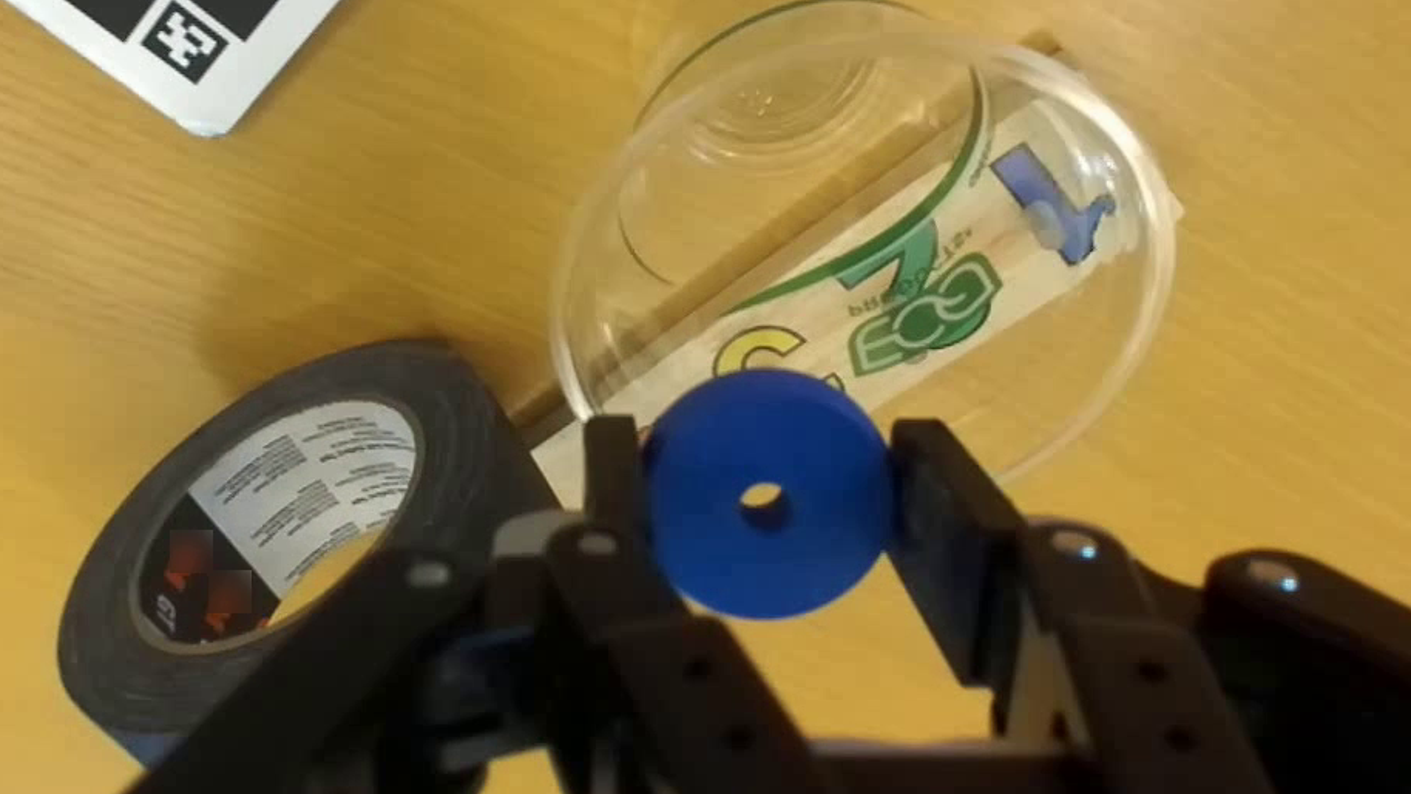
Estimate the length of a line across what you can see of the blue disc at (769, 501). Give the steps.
Real size ≈ 3.6 cm
Edges: (754, 369), (784, 618)
Size in pixels = √((784 − 754)² + (618 − 369)²) = 251 px
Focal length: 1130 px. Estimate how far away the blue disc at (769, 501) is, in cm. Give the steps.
Depth = focal length × real size / size in pixels = 1130 × 3.6 / 251 = 16.2 cm
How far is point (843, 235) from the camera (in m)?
0.295
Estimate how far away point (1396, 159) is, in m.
0.277
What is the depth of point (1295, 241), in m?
0.293
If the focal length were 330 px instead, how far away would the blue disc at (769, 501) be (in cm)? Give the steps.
Depth = focal length × real size / size in pixels = 330 × 3.6 / 251 = 4.7 cm
